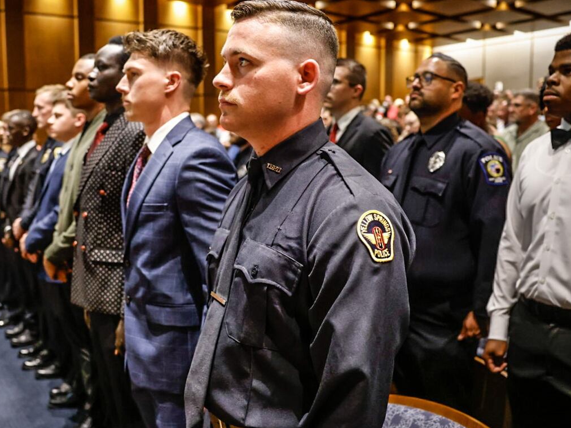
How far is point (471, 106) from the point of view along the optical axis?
335 cm

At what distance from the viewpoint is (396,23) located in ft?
43.5

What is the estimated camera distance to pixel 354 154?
121 inches

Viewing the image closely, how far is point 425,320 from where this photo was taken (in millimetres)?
2154

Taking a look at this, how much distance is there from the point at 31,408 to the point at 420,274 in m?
2.28

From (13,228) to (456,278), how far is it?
2.65 metres

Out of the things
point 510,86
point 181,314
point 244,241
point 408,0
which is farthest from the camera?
point 510,86

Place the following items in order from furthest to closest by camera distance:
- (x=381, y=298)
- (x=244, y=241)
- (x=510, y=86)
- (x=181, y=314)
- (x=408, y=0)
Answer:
(x=510, y=86)
(x=408, y=0)
(x=181, y=314)
(x=244, y=241)
(x=381, y=298)

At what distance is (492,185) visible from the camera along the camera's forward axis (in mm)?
2132

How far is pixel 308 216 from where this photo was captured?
0.97 metres

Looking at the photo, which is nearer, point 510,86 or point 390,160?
point 390,160

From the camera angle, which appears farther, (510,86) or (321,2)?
(510,86)

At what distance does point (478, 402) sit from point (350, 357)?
1.86 m

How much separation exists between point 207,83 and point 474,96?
958 cm

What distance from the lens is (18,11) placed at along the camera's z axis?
9730mm

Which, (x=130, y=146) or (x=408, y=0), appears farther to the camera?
(x=408, y=0)

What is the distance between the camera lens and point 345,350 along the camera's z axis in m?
0.87

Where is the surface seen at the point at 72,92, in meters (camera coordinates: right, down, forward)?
(-1.02, -0.59, 2.60)

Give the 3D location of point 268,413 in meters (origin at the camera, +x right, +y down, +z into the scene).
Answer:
(-0.03, 0.35, 0.98)

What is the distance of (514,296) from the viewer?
74.5 inches

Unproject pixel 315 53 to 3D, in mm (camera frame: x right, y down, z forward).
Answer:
(56, -306, 1063)

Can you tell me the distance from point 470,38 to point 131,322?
15.5m

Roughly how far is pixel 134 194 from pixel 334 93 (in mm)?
1744
